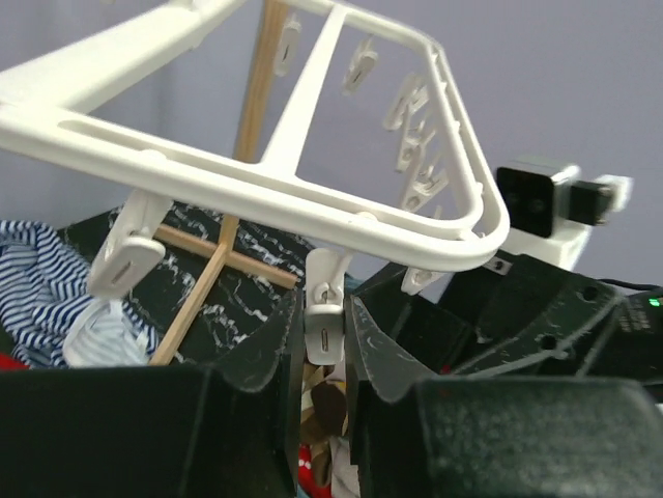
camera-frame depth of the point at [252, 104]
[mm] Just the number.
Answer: 511
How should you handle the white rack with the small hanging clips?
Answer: Hold the clip gently and move slowly so the rack doesn't swing or tangle.
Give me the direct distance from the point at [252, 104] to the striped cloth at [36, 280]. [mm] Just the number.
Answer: 363
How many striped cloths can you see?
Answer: One
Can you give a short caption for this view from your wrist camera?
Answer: A robot gripper at a white plastic hanging rack with clips, with a striped cloth in the background.
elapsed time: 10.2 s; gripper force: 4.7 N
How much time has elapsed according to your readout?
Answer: 10.2 s
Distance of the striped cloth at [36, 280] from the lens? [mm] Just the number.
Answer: 523
